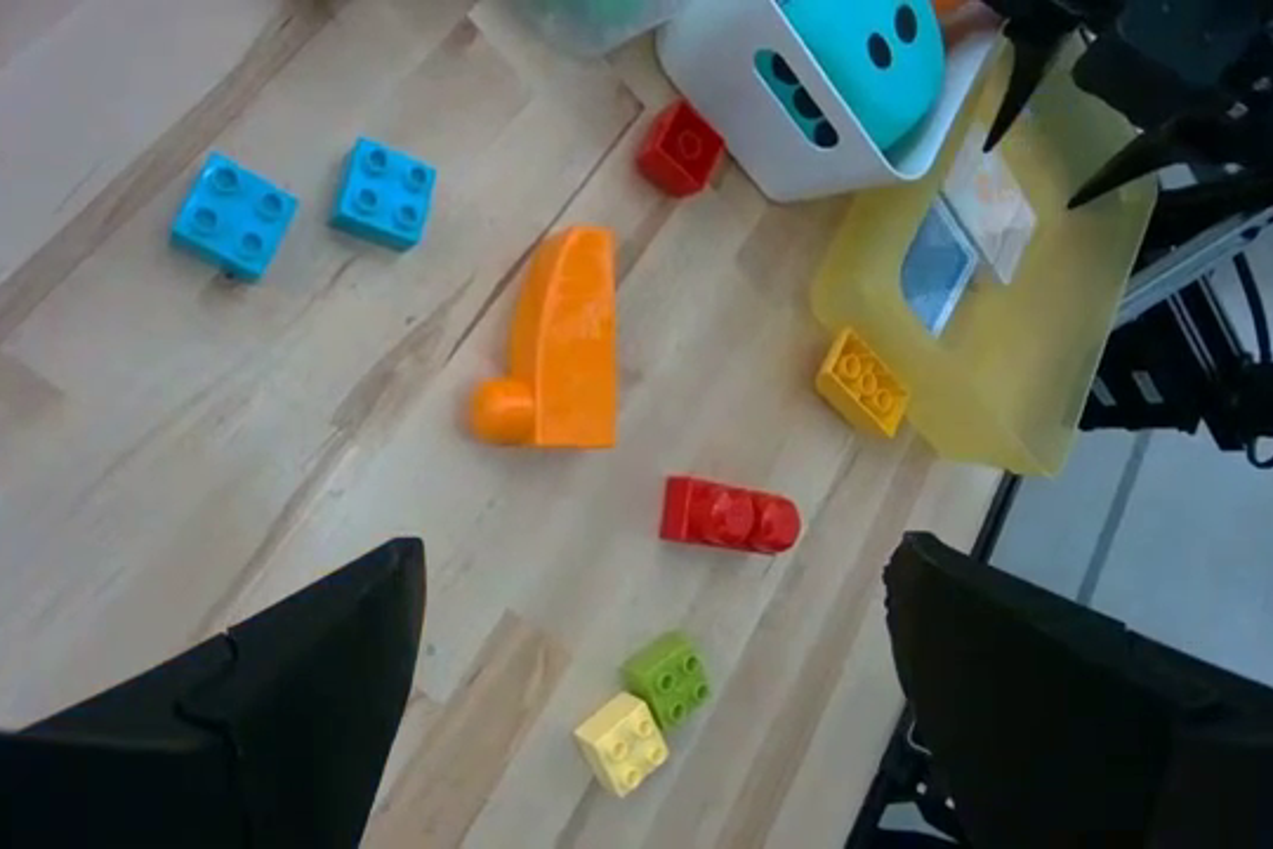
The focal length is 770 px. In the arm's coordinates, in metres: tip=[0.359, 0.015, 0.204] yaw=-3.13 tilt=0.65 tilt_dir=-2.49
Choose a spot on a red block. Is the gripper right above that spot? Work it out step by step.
Red block: pixel (727, 517)
Where the gripper would land: (320, 493)
Error right in the picture ~ 0.177 m
Error up in the picture ~ -0.015 m
Picture right, in the arm's axes = (cos(yaw), sin(yaw)) = (cos(-3.13), sin(-3.13)) = (-1.000, -0.012)
Picture up, in the arm's axes = (-sin(yaw), cos(yaw)) = (0.012, -1.000)
Move = error right * picture right + error up * picture up = 0.177 * (-1.000, -0.012) + (-0.015) * (0.012, -1.000) = (-0.177, 0.013) m
Goal = tip + move = (0.359, 0.015) + (-0.177, 0.013) = (0.182, 0.028) m
Length of the move = sqrt((-0.177)**2 + 0.013**2) = 0.177 m
Lined up (within 0.02 m)? 0.177 >= 0.02, so no
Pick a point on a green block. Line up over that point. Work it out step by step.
Green block: pixel (663, 668)
Where the gripper would land: (320, 493)
Error right in the picture ~ 0.151 m
Error up in the picture ~ -0.085 m
Picture right, in the arm's axes = (cos(yaw), sin(yaw)) = (cos(-3.13), sin(-3.13)) = (-1.000, -0.012)
Picture up, in the arm's axes = (-sin(yaw), cos(yaw)) = (0.012, -1.000)
Move = error right * picture right + error up * picture up = 0.151 * (-1.000, -0.012) + (-0.085) * (0.012, -1.000) = (-0.152, 0.083) m
Goal = tip + move = (0.359, 0.015) + (-0.152, 0.083) = (0.207, 0.098) m
Length of the move = sqrt((-0.152)**2 + 0.083**2) = 0.173 m
Lined up already (within 0.02 m)? 0.173 >= 0.02, so no
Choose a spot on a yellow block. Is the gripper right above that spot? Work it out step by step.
Yellow block: pixel (621, 744)
Where the gripper would land: (320, 493)
Error right in the picture ~ 0.128 m
Error up in the picture ~ -0.115 m
Picture right, in the arm's axes = (cos(yaw), sin(yaw)) = (cos(-3.13), sin(-3.13)) = (-1.000, -0.012)
Picture up, in the arm's axes = (-sin(yaw), cos(yaw)) = (0.012, -1.000)
Move = error right * picture right + error up * picture up = 0.128 * (-1.000, -0.012) + (-0.115) * (0.012, -1.000) = (-0.129, 0.113) m
Goal = tip + move = (0.359, 0.015) + (-0.129, 0.113) = (0.230, 0.128) m
Length of the move = sqrt((-0.129)**2 + 0.113**2) = 0.171 m
Lined up (within 0.02 m)? 0.171 >= 0.02, so no
